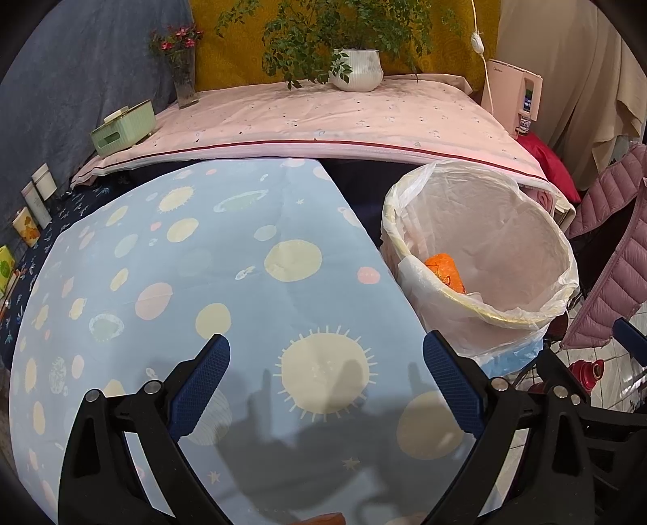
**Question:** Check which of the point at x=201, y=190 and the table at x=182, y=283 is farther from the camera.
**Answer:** Seen from the camera, of the point at x=201, y=190 and the table at x=182, y=283 the further one is the point at x=201, y=190.

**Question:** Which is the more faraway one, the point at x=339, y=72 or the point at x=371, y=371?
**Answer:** Between the point at x=339, y=72 and the point at x=371, y=371, the more distant from the lens is the point at x=339, y=72.

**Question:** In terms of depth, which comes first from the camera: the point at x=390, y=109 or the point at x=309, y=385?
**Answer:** Comparing the point at x=390, y=109 and the point at x=309, y=385, the smaller distance from the camera belongs to the point at x=309, y=385.

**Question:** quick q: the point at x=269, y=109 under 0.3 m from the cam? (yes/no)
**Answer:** no

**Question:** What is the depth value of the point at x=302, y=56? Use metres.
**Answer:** Looking through the camera, the point at x=302, y=56 is about 0.490 m away.

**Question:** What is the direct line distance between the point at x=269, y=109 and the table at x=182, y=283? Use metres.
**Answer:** Measured point to point, the point at x=269, y=109 and the table at x=182, y=283 are 0.476 m apart.

